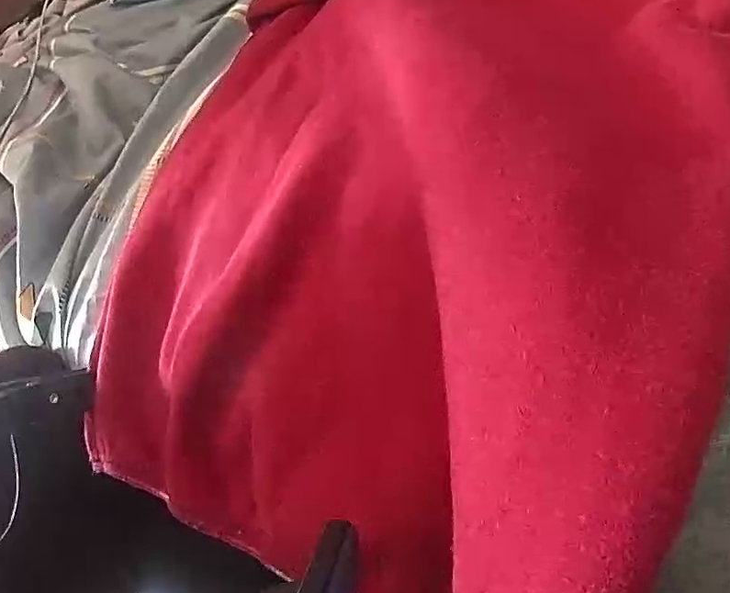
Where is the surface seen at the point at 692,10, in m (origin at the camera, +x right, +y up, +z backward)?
(0.086, 0.085, -0.124)

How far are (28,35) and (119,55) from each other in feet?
0.682

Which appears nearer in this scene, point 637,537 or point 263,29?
point 637,537

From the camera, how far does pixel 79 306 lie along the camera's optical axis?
0.368 meters

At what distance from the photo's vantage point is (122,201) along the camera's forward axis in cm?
40.7

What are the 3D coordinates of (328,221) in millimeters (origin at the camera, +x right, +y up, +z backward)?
(-12, 24, -180)

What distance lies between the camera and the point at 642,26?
131 mm

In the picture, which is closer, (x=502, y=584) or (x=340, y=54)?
(x=502, y=584)

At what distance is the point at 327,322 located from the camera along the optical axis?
0.160m

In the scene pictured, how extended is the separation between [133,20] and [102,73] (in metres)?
0.113

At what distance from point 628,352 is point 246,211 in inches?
6.68

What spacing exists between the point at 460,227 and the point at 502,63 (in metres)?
0.054

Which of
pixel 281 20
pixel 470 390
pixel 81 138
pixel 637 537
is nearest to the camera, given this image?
pixel 637 537

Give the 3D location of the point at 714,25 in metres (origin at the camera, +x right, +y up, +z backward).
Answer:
(0.090, 0.079, -0.119)

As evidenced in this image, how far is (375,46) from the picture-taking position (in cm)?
20.2

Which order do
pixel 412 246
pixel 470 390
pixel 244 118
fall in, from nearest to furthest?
pixel 470 390 < pixel 412 246 < pixel 244 118

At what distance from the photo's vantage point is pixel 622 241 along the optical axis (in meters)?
0.094

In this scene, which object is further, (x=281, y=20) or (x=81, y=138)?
(x=81, y=138)

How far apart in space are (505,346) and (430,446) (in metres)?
0.037

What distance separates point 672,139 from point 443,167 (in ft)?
0.173

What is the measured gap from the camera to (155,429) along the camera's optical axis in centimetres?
23.2

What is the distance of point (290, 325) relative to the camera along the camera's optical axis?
168 mm

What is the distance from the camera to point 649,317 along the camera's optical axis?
8.5 centimetres
